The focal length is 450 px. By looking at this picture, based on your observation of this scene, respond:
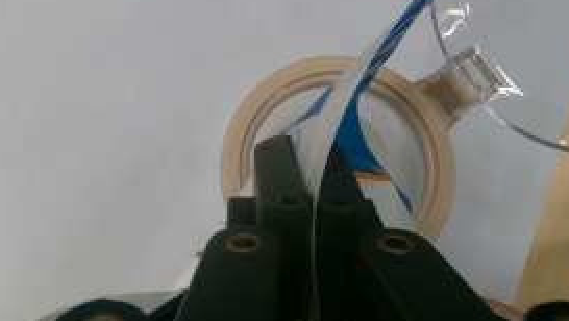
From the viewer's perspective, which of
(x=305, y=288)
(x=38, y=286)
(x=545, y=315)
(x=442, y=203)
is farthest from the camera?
(x=38, y=286)

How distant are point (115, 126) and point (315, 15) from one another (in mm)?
127

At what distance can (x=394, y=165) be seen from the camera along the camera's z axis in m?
0.163

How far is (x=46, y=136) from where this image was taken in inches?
9.40

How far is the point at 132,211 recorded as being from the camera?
0.236m

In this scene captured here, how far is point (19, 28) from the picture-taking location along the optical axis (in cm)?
24.7

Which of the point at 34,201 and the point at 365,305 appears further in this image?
the point at 34,201

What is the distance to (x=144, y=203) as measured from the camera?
237 mm

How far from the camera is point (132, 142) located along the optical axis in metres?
0.242

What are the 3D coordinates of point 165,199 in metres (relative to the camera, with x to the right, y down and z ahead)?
(-0.063, 0.021, 0.238)

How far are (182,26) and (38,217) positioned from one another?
130 mm

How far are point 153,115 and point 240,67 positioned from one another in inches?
2.16

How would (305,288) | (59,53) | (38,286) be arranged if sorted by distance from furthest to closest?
(59,53) → (38,286) → (305,288)

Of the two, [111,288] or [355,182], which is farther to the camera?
[111,288]

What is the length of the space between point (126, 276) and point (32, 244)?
5.2 centimetres

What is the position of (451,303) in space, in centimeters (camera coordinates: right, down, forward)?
(2.4, 2.0, 6.4)

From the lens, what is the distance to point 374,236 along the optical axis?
0.081 metres

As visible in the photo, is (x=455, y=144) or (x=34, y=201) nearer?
(x=34, y=201)

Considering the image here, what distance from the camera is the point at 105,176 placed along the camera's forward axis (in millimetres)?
237

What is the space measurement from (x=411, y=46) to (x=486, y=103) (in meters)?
0.132

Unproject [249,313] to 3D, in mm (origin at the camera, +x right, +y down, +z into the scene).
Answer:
(-5, 21, 61)

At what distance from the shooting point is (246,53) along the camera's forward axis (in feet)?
0.835

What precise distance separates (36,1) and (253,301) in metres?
0.255
